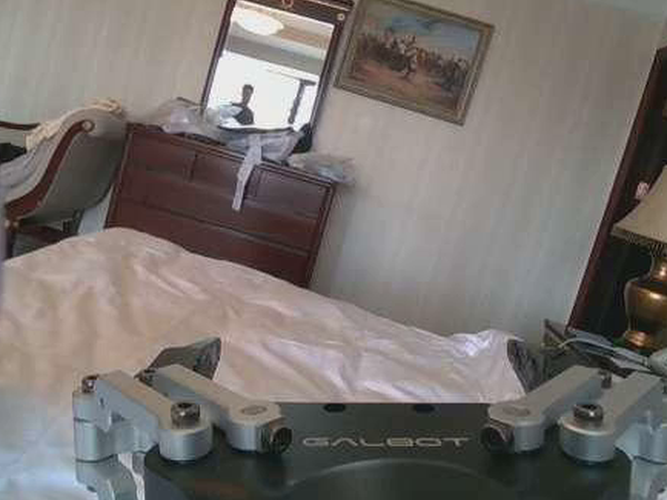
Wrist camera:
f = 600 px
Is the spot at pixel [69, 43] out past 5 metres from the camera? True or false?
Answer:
False
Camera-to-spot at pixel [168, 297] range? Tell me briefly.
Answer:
Close to 1.33 metres.
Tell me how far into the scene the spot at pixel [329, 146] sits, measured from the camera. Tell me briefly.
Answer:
Close to 3.64 metres.
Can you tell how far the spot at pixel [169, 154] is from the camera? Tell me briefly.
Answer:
3.20 metres or so.
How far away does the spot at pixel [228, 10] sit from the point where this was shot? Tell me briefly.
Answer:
Roughly 3.50 metres.
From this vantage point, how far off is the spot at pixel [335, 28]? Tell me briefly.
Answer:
3.49 metres.
